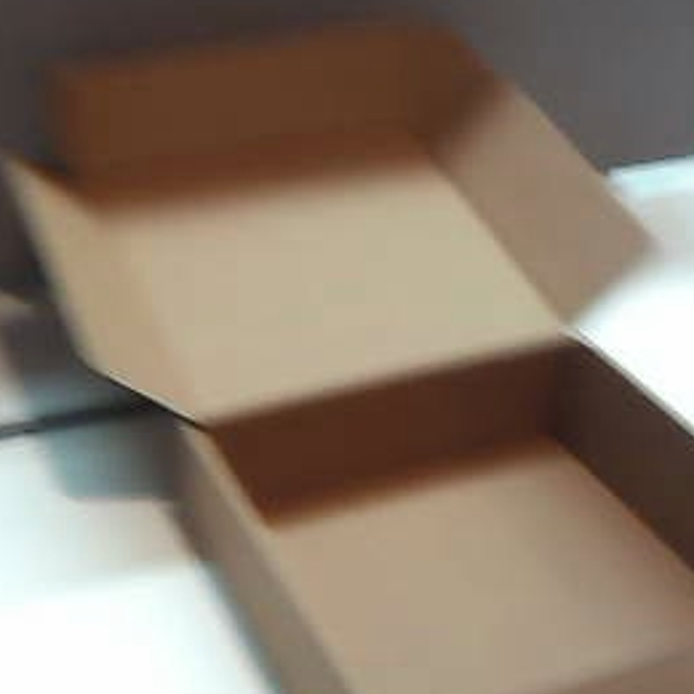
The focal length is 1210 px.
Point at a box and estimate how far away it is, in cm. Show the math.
Pixel: (329, 238)
Edges: (191, 514), (645, 248)
Span in the image = √((645 − 191)² + (514 − 248)²) = 526 px
Physical span ≈ 25.9 cm
Distance = focal length × physical span ÷ span in the image = 1210 × 25.9 ÷ 526 = 59.6 cm
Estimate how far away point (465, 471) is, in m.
0.603
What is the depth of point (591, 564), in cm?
55.0
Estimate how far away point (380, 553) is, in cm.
55.5
